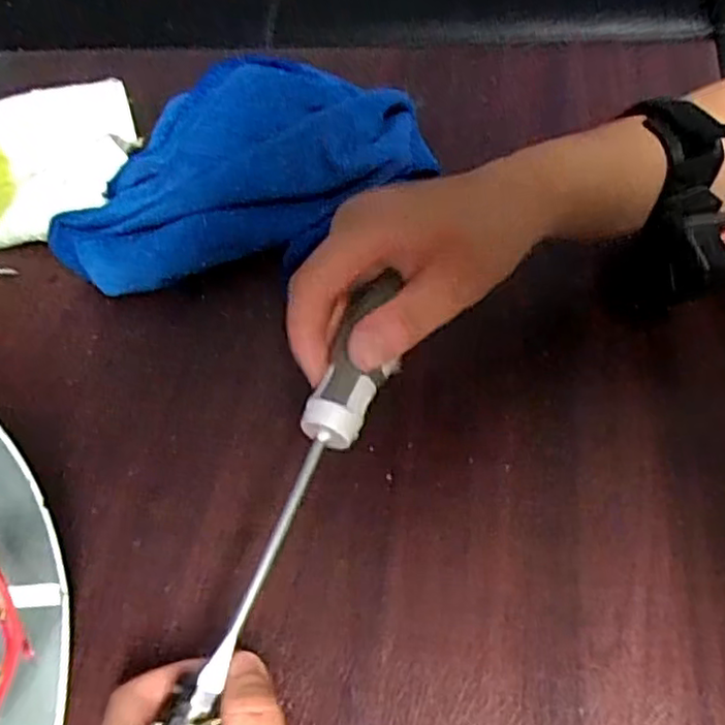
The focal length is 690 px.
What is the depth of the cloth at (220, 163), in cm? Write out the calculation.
Edge pixels: (97, 288), (400, 90)
Actual span ≈ 22.6 cm
Span in pixels = √((400 - 97)² + (288 - 90)²) = 362 px
Depth = focal length · actual span / span in pixels = 690 · 22.6 / 362 = 43.1 cm
